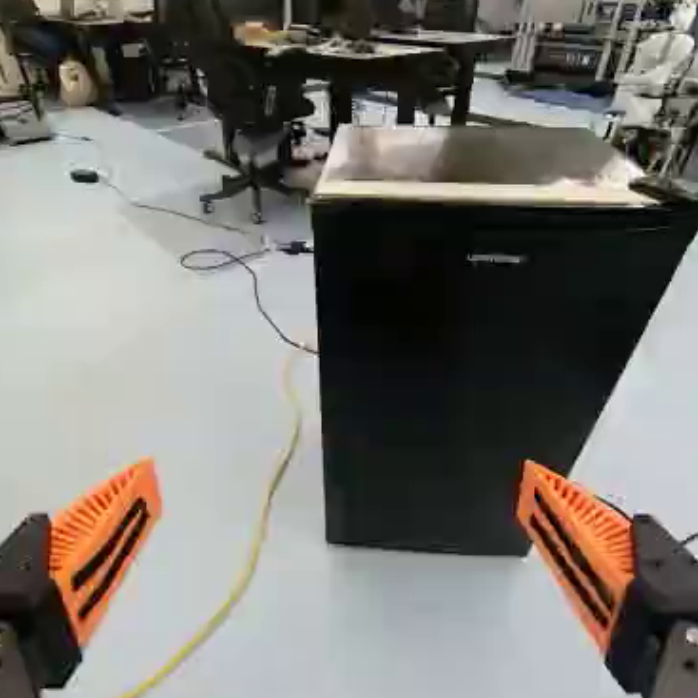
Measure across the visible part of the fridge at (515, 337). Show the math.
Real span ≈ 44.8 cm
Opposite edges: (319, 326), (636, 344)
Span in pixels = √((636 - 319)² + (344 - 326)²) = 318 px
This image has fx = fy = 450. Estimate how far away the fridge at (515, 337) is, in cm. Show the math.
Depth = focal length · real span / span in pixels = 450 · 44.8 / 318 = 63.4 cm
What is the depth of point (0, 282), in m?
2.012
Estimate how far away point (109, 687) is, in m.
0.827
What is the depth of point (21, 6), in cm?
447.3
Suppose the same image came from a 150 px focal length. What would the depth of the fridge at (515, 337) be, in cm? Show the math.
Depth = focal length · real span / span in pixels = 150 · 44.8 / 318 = 21.1 cm
